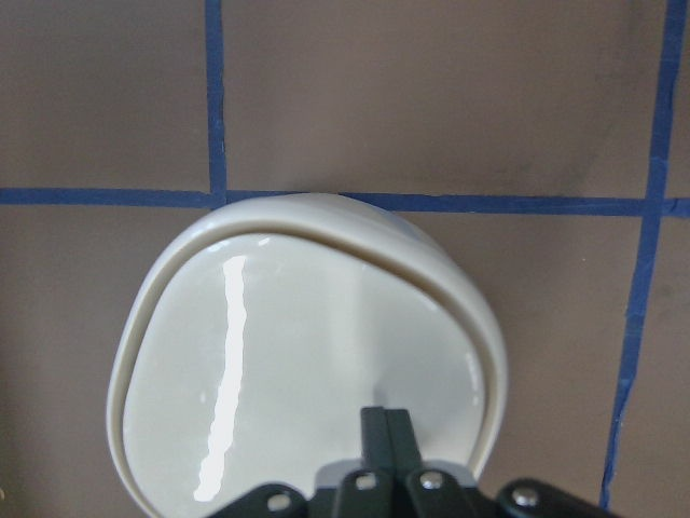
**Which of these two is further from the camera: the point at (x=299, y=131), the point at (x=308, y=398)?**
The point at (x=299, y=131)

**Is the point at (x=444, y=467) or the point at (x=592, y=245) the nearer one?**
The point at (x=444, y=467)

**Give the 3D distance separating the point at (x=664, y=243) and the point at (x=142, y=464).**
280 mm

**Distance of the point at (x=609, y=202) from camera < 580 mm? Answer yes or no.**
Yes

